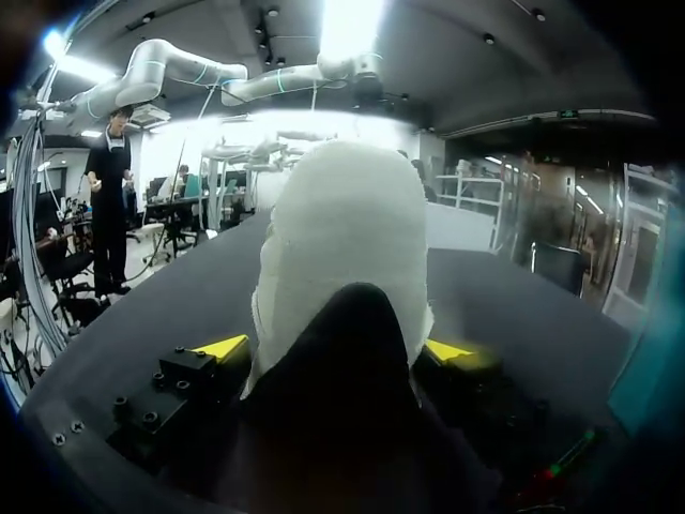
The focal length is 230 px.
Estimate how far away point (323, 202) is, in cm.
7.1
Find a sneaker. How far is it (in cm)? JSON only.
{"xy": [343, 280], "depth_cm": 7.3}
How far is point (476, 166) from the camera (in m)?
3.474
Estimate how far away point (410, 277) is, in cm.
7.7
